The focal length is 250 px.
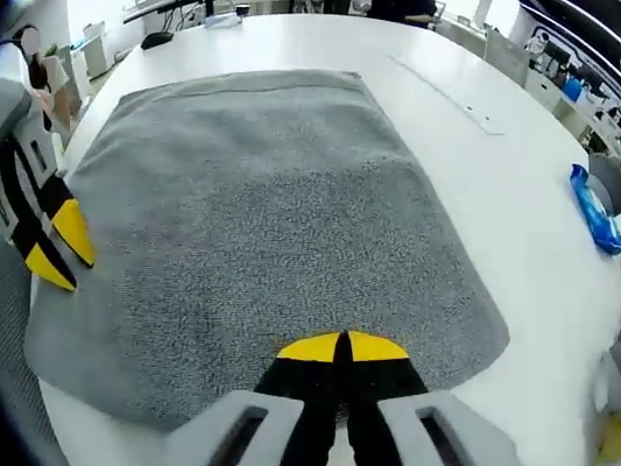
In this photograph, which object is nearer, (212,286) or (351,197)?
(212,286)

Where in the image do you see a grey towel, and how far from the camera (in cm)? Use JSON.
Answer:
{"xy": [262, 209], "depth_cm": 15.7}

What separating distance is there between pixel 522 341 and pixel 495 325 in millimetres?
43

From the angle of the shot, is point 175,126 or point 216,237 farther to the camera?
point 175,126

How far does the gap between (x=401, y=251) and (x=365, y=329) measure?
55 mm

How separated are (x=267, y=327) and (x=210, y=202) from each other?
92 millimetres

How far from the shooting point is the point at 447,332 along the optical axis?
0.116m

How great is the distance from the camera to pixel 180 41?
0.407 m

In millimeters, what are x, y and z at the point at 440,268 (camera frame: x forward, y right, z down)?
(139, 82, 23)

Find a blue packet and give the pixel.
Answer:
[594,211]

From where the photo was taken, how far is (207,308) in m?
0.121

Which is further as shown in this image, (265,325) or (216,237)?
(216,237)

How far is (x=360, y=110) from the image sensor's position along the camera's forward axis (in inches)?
9.11

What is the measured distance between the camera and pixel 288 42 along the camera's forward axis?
0.362m

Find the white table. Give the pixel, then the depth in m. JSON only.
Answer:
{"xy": [508, 162], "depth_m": 0.225}

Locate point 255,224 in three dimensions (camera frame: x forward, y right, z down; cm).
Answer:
(15.0, -3.4, -0.5)

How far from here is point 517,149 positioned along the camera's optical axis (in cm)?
24.8

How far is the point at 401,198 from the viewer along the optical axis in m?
0.170

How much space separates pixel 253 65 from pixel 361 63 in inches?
6.74

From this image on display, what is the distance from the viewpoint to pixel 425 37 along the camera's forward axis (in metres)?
0.582
